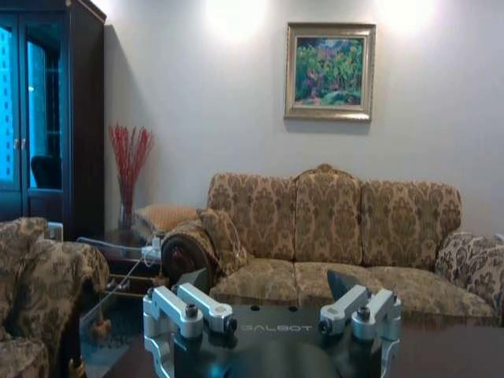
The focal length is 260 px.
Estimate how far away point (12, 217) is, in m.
2.225
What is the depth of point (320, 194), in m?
2.096
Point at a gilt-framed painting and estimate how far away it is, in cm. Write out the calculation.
Location: (329, 55)
Edges: (286, 69), (372, 73)
Size in the image = √((372 − 286)² + (73 − 69)²) = 86 px
True size ≈ 77.8 cm
Depth = focal length × true size ÷ size in the image = 260 × 77.8 ÷ 86 = 235.2 cm
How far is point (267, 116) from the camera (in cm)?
241.4
